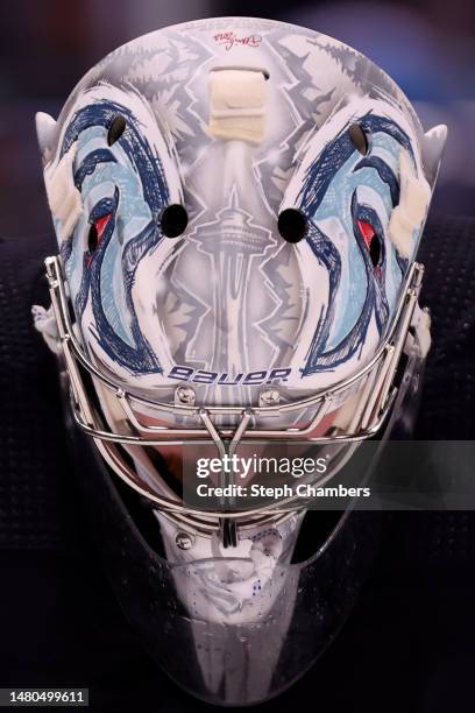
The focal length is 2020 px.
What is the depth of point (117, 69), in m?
1.15
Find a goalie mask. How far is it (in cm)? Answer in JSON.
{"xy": [235, 311], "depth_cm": 109.0}
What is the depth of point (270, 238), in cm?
110.2
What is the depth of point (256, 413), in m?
1.08
